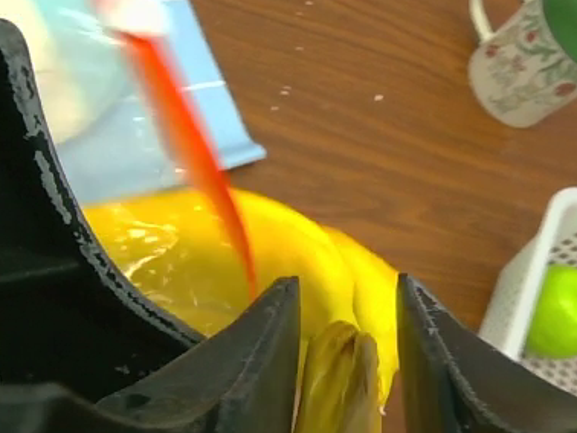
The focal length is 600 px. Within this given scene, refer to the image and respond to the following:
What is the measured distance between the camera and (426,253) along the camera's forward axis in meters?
0.52

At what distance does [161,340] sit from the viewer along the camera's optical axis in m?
0.13

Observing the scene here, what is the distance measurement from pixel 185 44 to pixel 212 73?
32 mm

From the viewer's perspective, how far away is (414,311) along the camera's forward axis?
0.12 m

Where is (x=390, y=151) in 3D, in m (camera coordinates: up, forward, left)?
(0.059, 0.539, -0.092)

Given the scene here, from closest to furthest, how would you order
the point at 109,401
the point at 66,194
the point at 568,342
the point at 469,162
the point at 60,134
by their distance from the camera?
the point at 109,401
the point at 66,194
the point at 60,134
the point at 568,342
the point at 469,162

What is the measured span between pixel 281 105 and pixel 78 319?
0.41 m

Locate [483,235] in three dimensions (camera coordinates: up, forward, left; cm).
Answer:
(-1.8, 54.7, -18.2)

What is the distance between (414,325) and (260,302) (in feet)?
0.11

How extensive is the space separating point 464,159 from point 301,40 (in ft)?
0.63

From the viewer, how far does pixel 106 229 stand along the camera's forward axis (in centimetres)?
18.1

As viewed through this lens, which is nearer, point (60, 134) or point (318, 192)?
point (60, 134)

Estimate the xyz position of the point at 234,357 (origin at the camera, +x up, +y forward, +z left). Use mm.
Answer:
(-22, 94, 8)

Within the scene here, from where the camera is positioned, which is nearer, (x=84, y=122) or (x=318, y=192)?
(x=84, y=122)

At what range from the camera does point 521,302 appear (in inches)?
15.91

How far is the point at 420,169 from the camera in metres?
0.55

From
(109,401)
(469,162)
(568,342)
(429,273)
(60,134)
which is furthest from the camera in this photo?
(469,162)

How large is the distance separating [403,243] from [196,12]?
10.31 inches

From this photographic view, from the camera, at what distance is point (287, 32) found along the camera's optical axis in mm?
542

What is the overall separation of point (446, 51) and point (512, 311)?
299 mm

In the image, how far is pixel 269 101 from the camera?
1.674 ft

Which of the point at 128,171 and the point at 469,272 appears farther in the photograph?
the point at 469,272

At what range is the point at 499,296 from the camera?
495 mm
